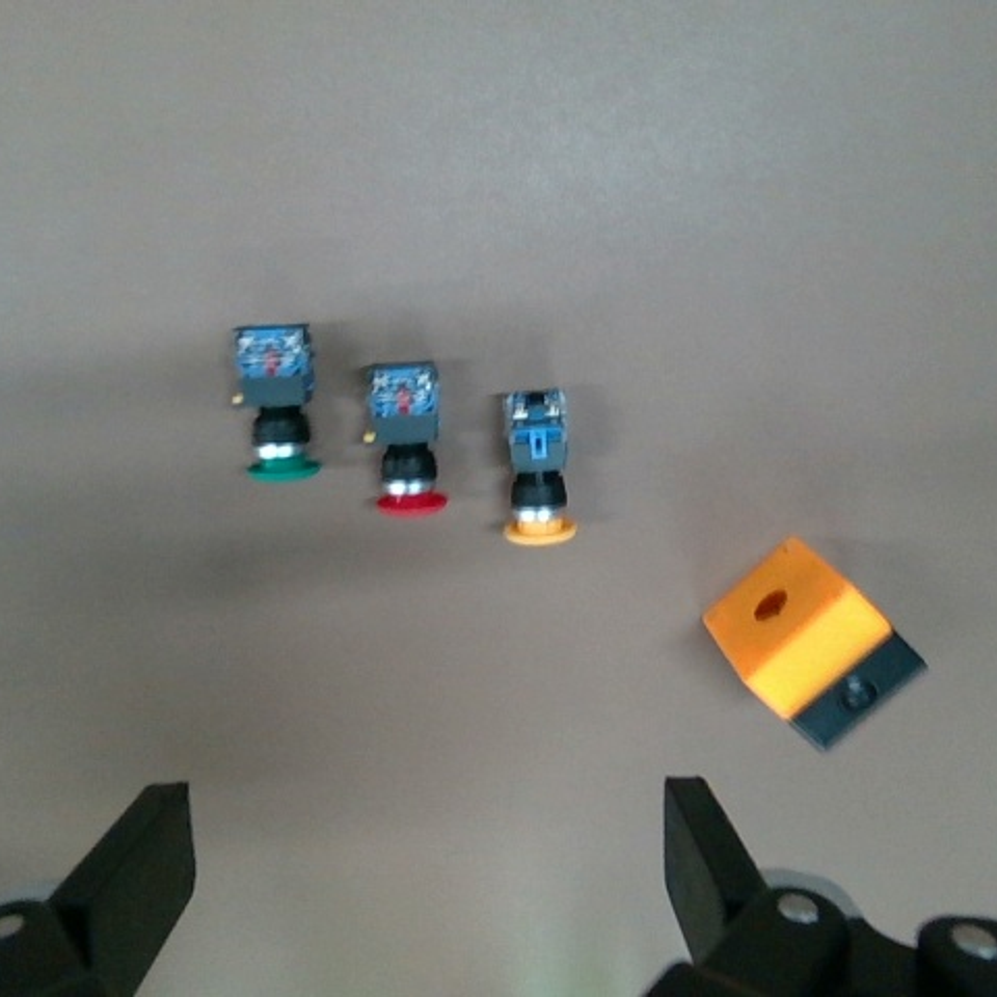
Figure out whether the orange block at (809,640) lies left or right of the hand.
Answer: Right.
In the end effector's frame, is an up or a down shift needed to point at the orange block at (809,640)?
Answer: Down.
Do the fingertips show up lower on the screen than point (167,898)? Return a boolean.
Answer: False.
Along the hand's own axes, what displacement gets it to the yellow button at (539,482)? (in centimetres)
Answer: 4.4 cm right / 4.0 cm up / 25.9 cm forward.
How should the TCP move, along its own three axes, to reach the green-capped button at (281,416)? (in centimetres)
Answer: 8.7 cm left / 7.4 cm up / 25.3 cm forward.
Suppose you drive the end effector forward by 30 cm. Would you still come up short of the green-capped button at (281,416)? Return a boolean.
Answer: False
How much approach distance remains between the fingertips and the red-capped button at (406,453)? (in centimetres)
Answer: 25.7 cm.
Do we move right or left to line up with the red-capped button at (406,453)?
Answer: Left.
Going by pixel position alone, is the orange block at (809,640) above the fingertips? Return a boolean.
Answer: True.
